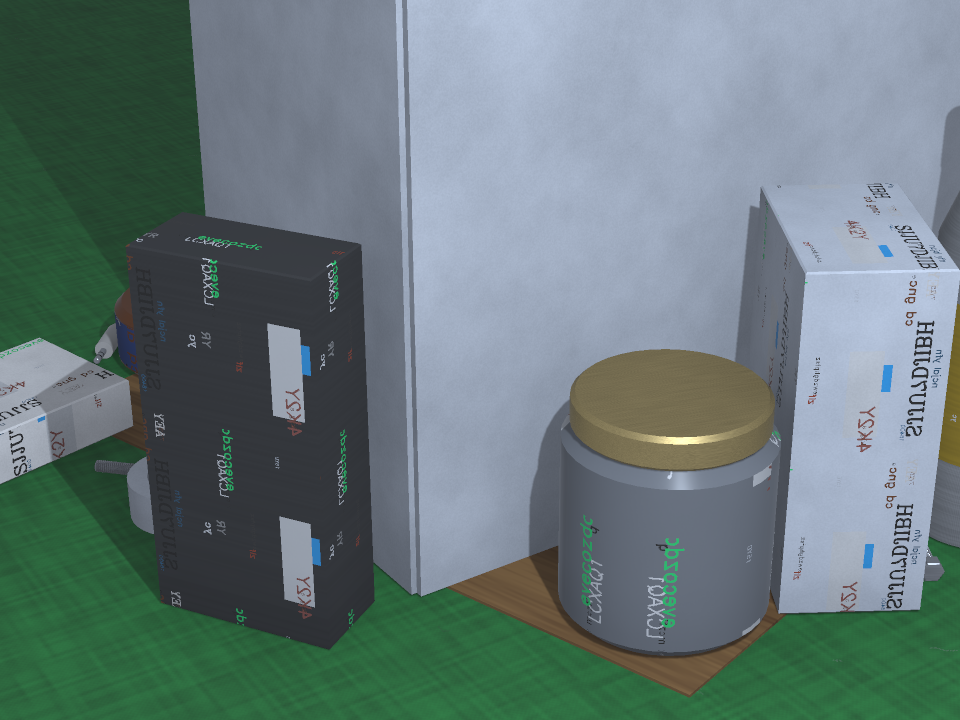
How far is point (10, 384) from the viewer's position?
0.893 m

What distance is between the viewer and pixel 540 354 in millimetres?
757

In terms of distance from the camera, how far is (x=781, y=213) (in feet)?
2.437

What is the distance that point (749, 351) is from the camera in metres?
0.831

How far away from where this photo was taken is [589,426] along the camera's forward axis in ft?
2.301

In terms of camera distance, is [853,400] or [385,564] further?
[385,564]

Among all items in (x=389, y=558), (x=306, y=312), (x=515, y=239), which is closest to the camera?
(x=306, y=312)

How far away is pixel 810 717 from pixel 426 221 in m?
0.243

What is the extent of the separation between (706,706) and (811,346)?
0.480 ft

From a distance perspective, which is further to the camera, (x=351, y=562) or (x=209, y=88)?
(x=209, y=88)

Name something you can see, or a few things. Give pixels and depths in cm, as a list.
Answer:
- plug (106,344): 98.0 cm

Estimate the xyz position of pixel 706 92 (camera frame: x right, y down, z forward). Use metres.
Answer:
(0.095, -0.113, 0.756)

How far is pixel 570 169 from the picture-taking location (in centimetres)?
72.9

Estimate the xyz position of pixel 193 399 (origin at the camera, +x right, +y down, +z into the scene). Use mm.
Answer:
(-114, 16, 712)

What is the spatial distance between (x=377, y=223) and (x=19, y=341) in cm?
36.7

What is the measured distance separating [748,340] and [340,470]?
0.717 ft

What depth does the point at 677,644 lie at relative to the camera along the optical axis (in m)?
0.719

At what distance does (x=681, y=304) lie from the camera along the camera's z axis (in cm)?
79.4
